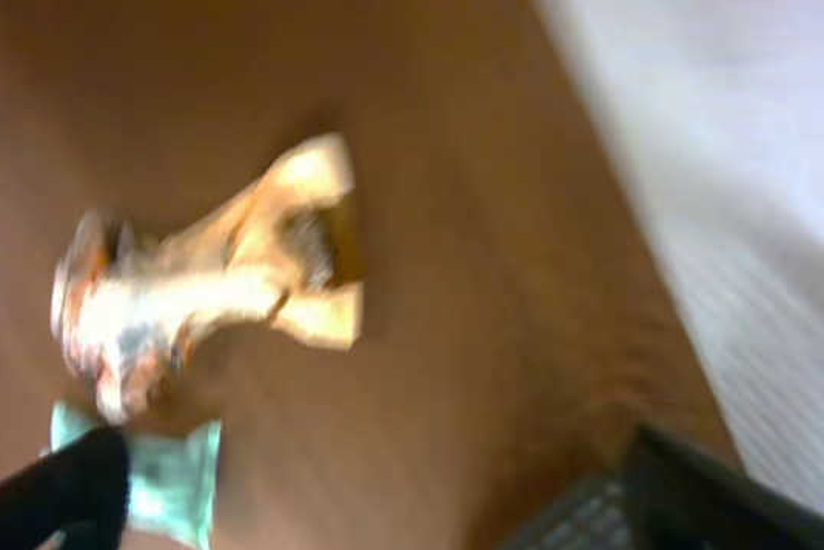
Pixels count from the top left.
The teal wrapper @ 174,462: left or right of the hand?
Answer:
left
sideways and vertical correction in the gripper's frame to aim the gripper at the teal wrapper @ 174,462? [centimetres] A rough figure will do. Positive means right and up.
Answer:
(-16, -20)
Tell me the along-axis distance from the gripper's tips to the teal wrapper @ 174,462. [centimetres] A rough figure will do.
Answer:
19
